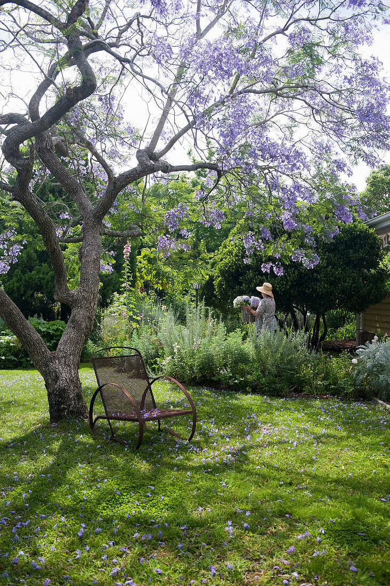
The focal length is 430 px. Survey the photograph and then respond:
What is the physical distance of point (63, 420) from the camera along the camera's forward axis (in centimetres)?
528

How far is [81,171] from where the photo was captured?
8.16m

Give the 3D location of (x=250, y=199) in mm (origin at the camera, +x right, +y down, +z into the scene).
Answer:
(812, -1364, 6316)

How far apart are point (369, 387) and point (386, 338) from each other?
253cm

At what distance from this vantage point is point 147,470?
391 centimetres

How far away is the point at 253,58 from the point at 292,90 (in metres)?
0.72

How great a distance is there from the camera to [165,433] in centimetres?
501

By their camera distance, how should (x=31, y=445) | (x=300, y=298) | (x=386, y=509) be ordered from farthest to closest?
(x=300, y=298) → (x=31, y=445) → (x=386, y=509)

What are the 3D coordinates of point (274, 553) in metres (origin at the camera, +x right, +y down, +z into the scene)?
(0.48, 1.57, 2.61)

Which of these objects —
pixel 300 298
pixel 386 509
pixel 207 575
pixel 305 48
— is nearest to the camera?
pixel 207 575

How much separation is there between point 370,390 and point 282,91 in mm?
4643

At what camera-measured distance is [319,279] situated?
10.1 m

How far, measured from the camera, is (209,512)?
3117 mm

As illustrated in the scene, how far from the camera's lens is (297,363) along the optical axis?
23.1 feet

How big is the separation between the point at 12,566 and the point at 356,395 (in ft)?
17.5

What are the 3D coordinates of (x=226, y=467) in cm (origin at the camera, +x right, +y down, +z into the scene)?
(29, 160, 398)

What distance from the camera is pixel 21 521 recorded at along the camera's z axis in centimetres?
306

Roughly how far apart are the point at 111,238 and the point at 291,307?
4.65 m

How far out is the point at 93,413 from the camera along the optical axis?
19.1ft

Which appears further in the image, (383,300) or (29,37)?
(383,300)

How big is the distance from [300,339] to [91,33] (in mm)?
5475

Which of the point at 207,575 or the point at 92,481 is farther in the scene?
the point at 92,481
